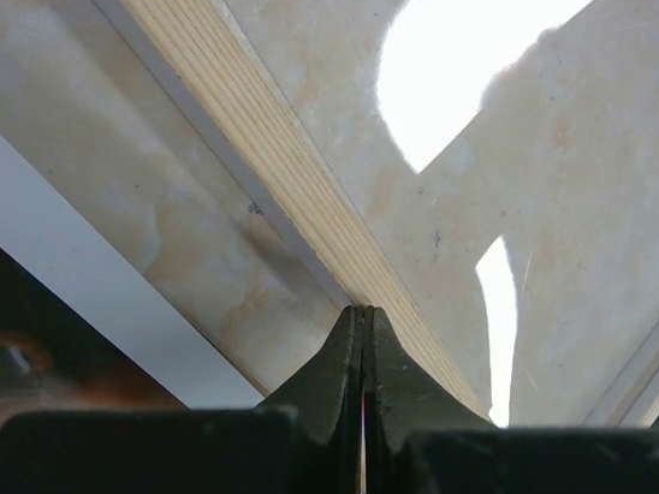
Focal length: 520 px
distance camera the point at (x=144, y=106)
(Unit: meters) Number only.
0.126
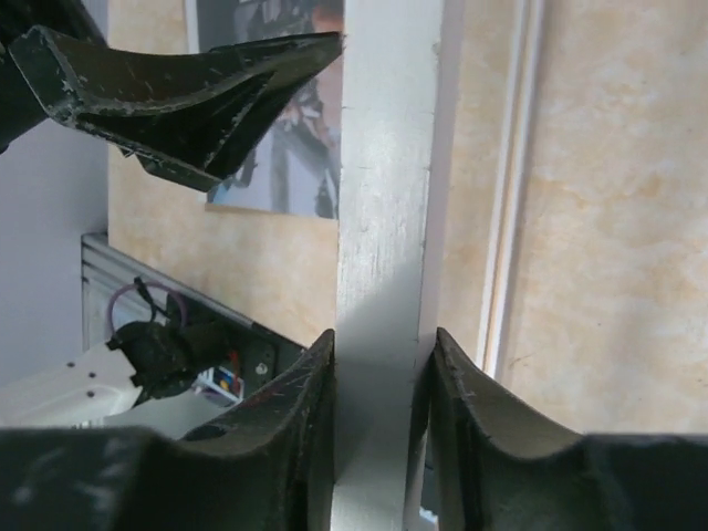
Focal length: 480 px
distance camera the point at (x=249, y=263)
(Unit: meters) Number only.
0.602
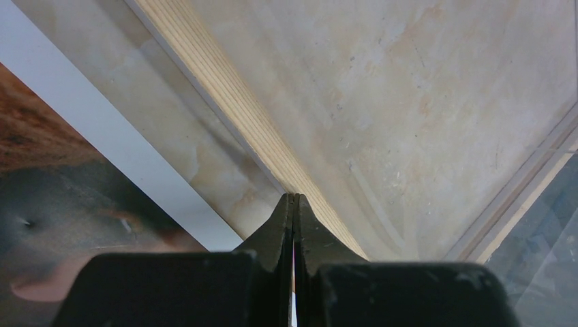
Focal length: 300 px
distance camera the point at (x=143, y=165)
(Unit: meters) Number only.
0.126
